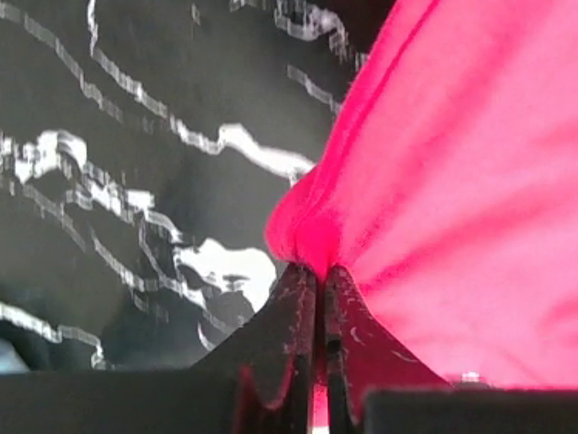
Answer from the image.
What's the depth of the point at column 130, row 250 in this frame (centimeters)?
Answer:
24 cm from the camera.
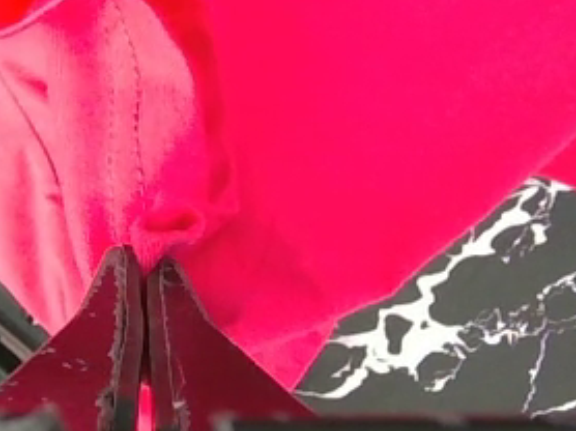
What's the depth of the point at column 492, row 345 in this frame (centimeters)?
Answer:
32 cm from the camera.
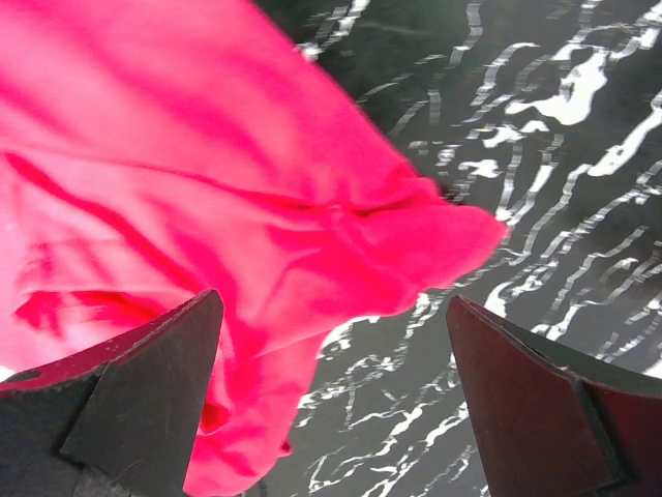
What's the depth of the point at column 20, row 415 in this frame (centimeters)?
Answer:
6 cm from the camera.
